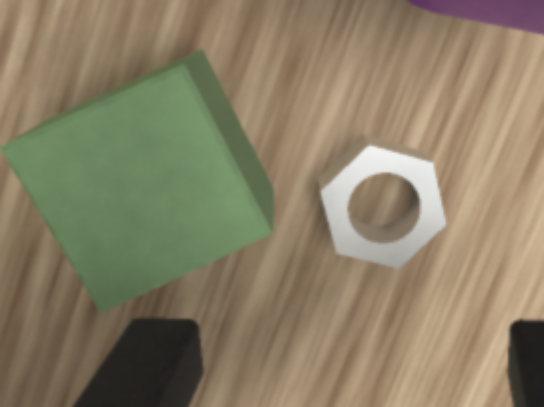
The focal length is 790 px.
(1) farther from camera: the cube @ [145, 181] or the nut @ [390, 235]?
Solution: the nut
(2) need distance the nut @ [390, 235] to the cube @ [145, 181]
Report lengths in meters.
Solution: 0.060 meters
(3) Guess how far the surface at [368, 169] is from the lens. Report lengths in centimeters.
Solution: 17.3 centimeters
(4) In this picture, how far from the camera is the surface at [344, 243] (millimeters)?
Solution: 178 millimeters
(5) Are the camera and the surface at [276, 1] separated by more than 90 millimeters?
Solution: yes
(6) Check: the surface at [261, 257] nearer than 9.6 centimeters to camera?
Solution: no
